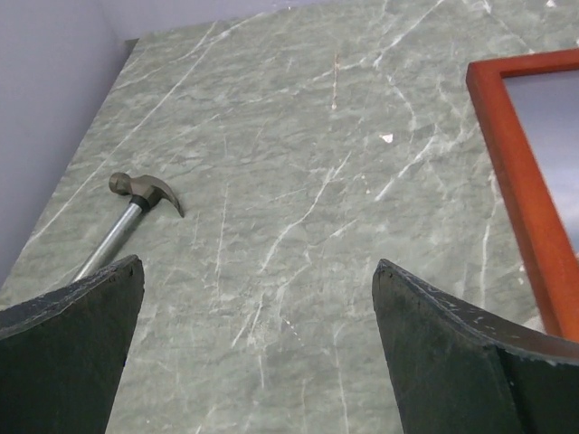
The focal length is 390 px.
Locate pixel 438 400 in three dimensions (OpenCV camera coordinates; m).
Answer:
(0.034, 0.043, 0.091)

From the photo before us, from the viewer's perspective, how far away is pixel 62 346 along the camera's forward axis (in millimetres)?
90

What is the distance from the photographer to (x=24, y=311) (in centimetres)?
8.8

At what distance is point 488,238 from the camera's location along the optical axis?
266 mm

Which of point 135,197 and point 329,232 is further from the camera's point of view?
point 135,197

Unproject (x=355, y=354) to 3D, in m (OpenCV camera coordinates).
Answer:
(0.039, 0.083, 0.235)

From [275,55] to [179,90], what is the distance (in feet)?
0.388

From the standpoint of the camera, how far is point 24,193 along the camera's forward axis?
377mm

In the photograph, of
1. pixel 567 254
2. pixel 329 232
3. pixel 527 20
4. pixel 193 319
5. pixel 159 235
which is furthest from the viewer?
pixel 527 20

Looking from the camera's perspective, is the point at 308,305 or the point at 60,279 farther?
the point at 60,279

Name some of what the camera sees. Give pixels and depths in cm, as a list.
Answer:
- hammer (128, 218): 32.2 cm

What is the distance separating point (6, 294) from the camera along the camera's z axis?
312 mm

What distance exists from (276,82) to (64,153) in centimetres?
25.4

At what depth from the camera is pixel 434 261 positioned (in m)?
0.262

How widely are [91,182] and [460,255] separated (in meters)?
0.334

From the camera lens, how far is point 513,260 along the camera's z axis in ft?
0.830

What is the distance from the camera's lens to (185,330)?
26.3cm

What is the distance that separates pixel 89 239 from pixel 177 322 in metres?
0.127
